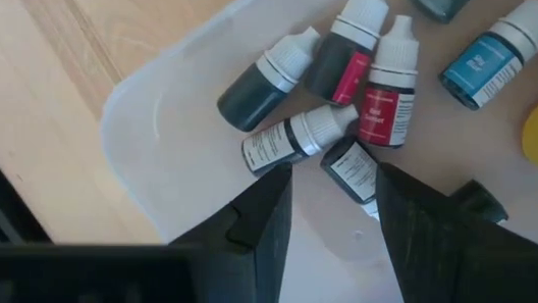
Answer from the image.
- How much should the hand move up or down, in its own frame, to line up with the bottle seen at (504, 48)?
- Around 3.9 centimetres up, I think.
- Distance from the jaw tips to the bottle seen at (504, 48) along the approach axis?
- 1.7 centimetres.
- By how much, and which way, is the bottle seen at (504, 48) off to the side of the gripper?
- Around 5.7 centimetres right.
